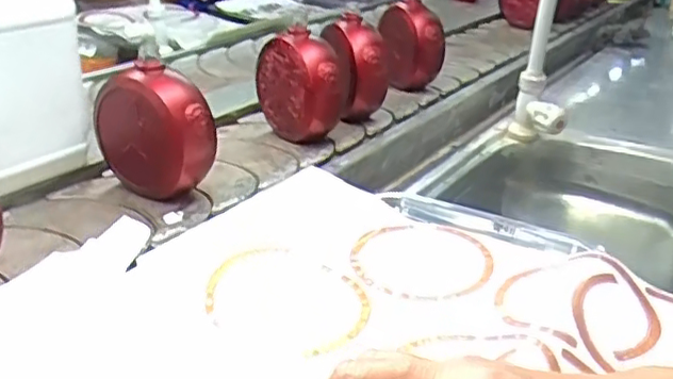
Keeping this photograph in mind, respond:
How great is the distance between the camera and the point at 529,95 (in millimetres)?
994

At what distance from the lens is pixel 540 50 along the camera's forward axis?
131.6 cm

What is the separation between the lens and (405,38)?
3.748 feet

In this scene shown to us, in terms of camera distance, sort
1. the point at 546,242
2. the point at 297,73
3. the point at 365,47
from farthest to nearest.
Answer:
the point at 365,47 → the point at 297,73 → the point at 546,242

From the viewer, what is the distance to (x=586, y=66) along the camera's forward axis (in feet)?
4.90

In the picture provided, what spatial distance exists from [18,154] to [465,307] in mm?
497

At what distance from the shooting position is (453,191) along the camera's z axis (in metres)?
0.88

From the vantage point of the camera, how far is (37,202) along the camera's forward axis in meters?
0.72

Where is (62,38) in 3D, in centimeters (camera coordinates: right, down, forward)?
(-29.2, -16.1, 71.6)

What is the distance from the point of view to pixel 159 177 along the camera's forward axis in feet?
2.42

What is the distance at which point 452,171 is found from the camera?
0.90 metres

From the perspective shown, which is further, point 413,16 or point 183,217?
point 413,16

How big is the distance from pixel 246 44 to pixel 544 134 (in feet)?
2.21

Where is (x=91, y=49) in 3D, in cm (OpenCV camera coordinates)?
(-54.9, -31.3, 150.4)

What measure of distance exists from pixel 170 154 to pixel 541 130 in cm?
54.9

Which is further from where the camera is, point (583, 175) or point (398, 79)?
point (398, 79)

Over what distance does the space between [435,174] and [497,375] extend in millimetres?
675

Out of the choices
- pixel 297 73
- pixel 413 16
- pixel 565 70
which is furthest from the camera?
pixel 565 70

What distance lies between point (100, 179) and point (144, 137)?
0.10 metres

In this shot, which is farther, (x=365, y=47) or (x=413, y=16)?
(x=413, y=16)

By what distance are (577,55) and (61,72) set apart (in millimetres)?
1099

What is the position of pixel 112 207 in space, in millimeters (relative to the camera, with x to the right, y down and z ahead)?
(-243, 19, 728)

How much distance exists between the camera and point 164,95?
687 mm
